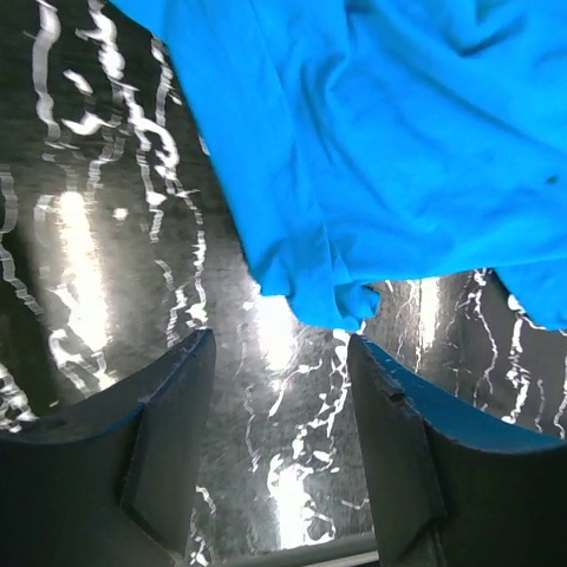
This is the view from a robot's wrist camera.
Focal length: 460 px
> Tell me the sideways offset of the blue cloth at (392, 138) relative to the end effector. (in centimeters)
5.9 cm right
> Depth to the blue cloth, please. (in centimeters)
25.6 cm
